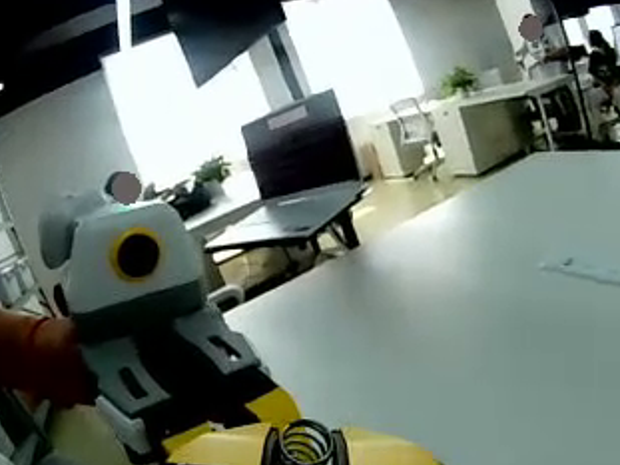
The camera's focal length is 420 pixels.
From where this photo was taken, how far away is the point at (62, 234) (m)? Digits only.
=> 0.196
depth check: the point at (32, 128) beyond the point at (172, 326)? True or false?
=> true
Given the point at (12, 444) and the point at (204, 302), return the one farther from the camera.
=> point at (12, 444)
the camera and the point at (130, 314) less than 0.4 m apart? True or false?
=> true
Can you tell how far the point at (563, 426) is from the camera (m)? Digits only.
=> 0.305
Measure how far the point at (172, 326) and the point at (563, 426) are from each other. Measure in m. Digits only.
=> 0.341
